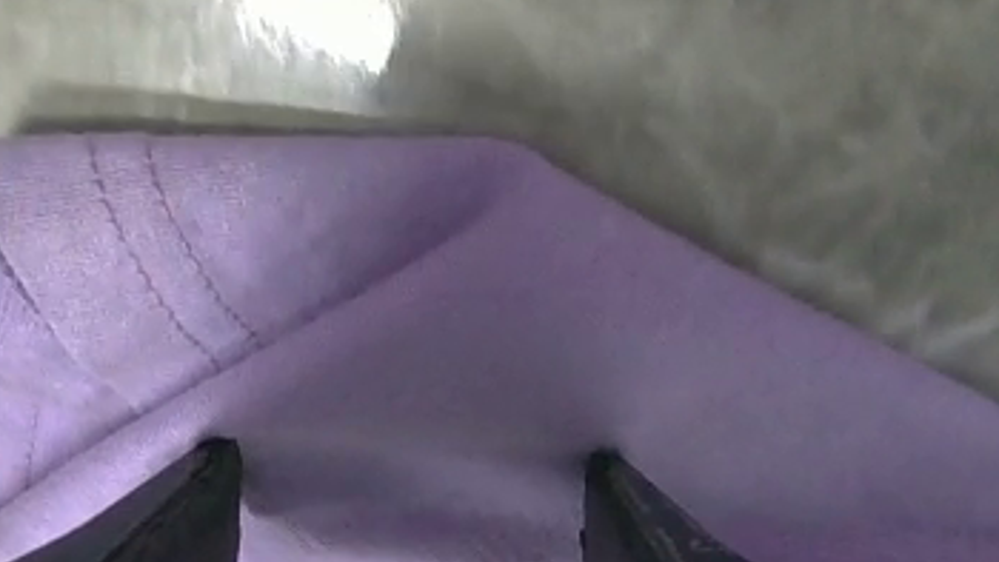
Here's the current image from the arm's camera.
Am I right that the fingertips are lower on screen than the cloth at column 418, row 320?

Yes.

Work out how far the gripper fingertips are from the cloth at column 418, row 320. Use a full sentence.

The Euclidean distance from the gripper fingertips to the cloth at column 418, row 320 is 22 mm.

